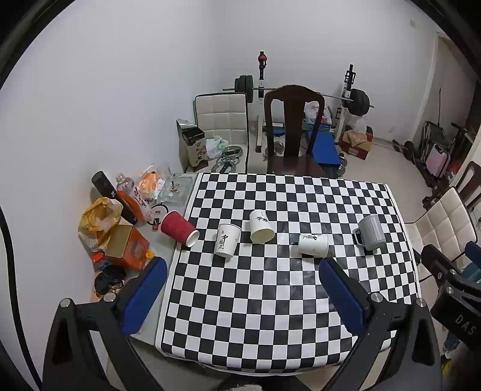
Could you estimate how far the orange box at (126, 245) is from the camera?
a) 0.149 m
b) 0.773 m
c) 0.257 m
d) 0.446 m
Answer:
d)
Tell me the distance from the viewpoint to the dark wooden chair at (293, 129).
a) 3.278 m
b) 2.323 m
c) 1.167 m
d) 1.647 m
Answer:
c)
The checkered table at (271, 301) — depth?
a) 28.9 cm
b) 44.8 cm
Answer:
b)
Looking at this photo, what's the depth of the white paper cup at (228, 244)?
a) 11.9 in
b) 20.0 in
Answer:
b)
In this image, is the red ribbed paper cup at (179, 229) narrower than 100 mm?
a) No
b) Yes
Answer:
b)
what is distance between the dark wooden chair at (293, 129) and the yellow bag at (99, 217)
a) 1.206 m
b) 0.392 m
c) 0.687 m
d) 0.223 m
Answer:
a)
